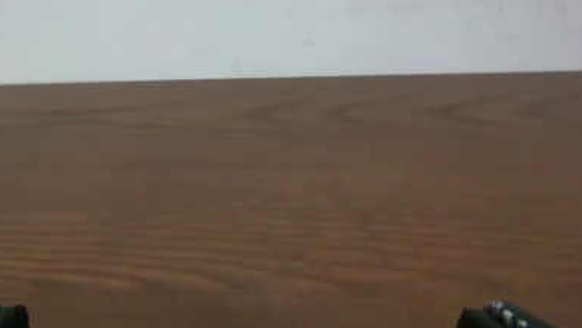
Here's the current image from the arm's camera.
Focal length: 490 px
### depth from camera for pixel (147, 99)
roughly 56.0 cm

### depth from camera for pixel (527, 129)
roughly 49.8 cm

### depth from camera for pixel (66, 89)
roughly 58.7 cm

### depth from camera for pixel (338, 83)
roughly 59.2 cm

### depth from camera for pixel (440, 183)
roughly 42.2 cm

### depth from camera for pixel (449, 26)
roughly 58.3 cm

